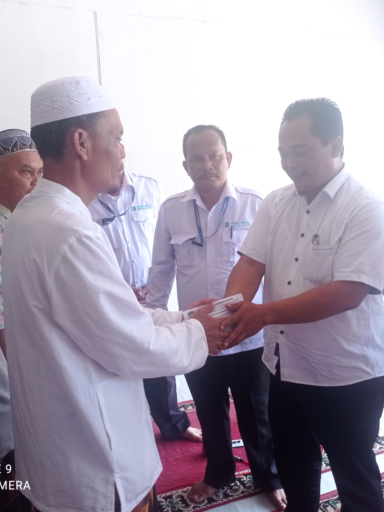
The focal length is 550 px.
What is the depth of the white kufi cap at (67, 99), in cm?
129.0
